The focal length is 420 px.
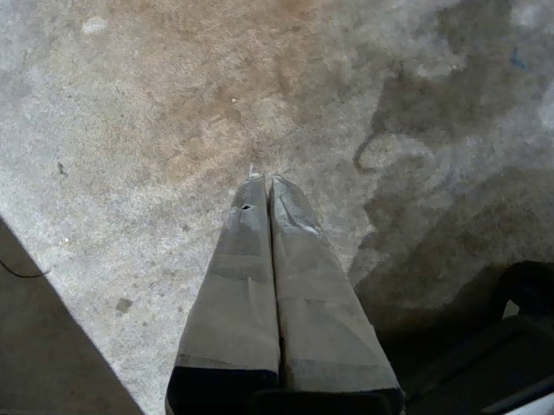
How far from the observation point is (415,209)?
20.34 inches

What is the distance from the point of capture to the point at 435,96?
48.7cm

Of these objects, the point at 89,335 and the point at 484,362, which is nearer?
the point at 484,362

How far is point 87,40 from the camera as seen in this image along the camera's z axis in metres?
0.45

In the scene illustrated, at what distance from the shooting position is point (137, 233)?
0.50m

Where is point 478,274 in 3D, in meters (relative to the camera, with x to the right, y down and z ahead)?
(0.240, 0.081, 0.541)

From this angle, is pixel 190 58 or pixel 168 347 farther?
pixel 168 347

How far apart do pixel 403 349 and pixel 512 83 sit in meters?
0.34

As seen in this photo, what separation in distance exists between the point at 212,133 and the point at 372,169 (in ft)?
0.61

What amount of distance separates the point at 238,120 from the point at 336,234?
0.18 meters

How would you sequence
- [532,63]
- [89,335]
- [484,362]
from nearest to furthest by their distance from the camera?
1. [484,362]
2. [532,63]
3. [89,335]

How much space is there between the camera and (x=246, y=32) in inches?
18.01

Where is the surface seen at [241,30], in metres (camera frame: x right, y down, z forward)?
(-0.039, -0.191, 0.457)

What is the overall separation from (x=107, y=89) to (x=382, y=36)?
30.6 cm

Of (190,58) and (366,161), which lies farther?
(366,161)

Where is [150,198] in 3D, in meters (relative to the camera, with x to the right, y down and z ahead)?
(-0.153, -0.011, 0.493)

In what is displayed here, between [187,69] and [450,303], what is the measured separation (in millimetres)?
423

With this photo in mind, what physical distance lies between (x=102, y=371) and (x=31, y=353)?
9.9 centimetres

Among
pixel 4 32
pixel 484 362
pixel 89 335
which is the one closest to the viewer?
pixel 484 362

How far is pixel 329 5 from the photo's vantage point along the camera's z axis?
0.46m

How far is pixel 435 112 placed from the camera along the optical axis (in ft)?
1.61

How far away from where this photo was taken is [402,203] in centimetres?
51.4

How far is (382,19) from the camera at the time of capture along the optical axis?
46.4 cm
